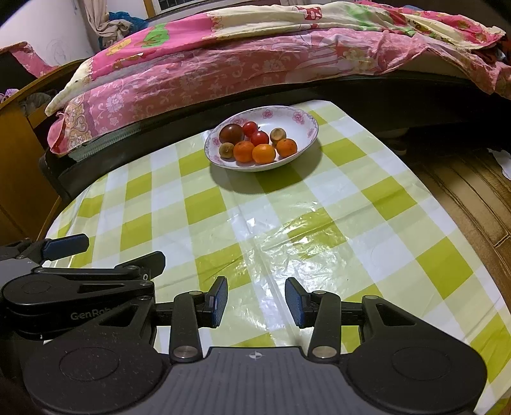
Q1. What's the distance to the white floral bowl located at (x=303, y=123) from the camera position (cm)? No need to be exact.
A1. I'd estimate 37 centimetres.

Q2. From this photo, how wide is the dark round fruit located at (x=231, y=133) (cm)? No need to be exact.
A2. 4 centimetres wide.

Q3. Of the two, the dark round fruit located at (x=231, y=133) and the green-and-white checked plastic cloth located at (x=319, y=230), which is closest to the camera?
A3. The green-and-white checked plastic cloth sits closer.

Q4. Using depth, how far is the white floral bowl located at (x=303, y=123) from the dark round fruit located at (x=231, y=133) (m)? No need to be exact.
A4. 0.12 metres or so.

